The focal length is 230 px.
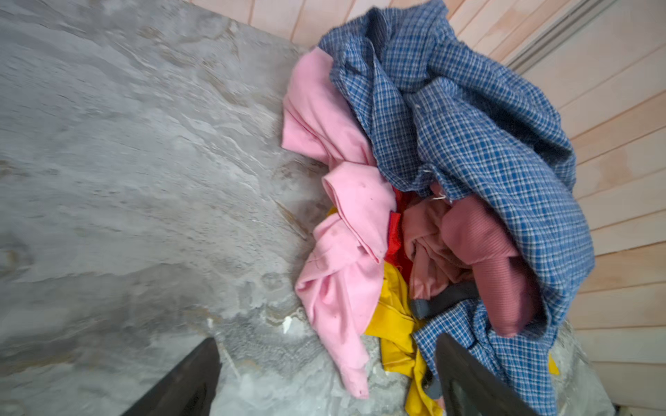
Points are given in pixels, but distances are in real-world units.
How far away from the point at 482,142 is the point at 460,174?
0.100 feet

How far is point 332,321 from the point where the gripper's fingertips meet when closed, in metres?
0.118

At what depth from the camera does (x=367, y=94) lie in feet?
0.788

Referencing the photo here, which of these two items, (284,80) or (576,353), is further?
(576,353)

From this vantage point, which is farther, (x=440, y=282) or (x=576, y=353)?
(x=576, y=353)

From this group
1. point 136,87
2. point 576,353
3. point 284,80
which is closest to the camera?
point 136,87

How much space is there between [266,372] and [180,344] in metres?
0.066

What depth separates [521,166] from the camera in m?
0.174

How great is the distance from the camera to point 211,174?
0.724 feet

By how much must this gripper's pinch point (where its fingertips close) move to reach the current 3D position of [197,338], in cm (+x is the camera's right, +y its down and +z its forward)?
(-9.3, 3.4, 7.5)

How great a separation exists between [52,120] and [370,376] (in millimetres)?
332

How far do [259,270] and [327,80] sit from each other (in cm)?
19.3

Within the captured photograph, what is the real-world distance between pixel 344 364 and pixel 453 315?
0.377ft

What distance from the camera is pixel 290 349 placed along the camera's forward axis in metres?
0.198

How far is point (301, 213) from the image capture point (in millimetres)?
255

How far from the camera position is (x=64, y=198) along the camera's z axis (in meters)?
0.161

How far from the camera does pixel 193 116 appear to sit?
0.234 m

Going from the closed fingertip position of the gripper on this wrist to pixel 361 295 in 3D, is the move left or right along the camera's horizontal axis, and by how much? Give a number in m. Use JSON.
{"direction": "right", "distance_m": 0.035}

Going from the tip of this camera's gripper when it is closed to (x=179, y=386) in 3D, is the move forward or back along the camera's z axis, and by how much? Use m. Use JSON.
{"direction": "back", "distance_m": 0.025}

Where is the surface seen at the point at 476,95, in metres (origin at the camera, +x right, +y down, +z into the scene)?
(0.150, -0.110, 0.233)

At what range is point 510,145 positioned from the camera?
0.597 ft

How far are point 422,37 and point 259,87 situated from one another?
191mm

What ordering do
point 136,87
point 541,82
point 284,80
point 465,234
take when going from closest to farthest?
point 465,234 → point 136,87 → point 284,80 → point 541,82

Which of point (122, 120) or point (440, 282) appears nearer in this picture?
point (122, 120)

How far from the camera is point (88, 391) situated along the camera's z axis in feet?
0.443

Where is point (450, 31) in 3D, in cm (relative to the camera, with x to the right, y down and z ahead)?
(12.4, -17.1, 23.3)

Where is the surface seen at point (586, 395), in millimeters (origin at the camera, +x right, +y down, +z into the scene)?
(464, 303, 413)
